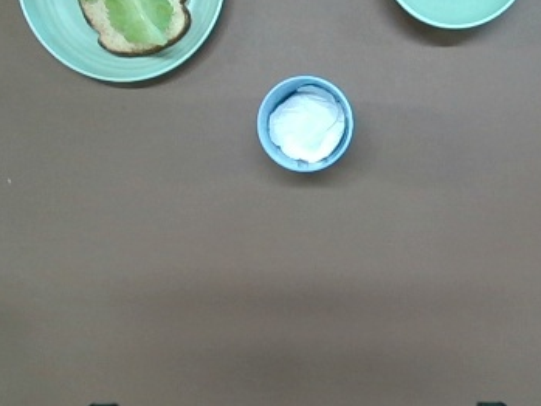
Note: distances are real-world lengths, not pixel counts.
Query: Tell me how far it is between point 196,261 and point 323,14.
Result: 27.7 centimeters
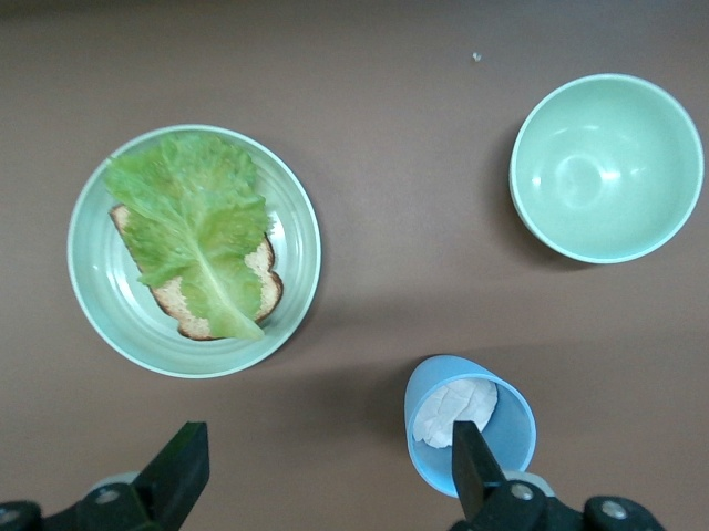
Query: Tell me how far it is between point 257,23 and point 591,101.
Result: 27.4 centimeters
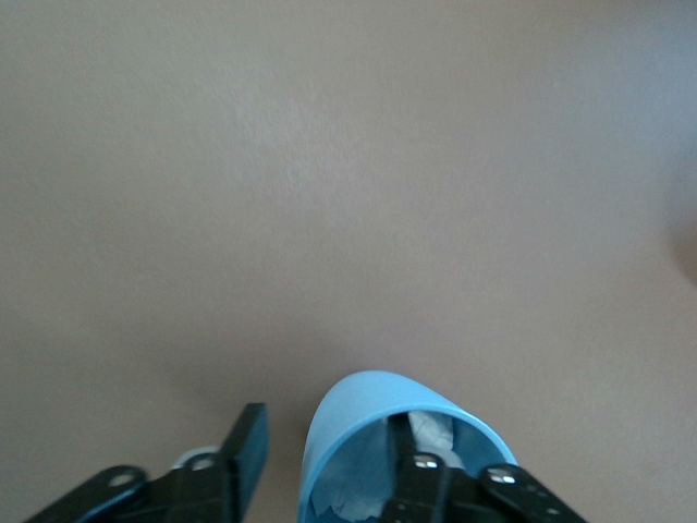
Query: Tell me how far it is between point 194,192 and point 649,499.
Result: 32.9 centimeters
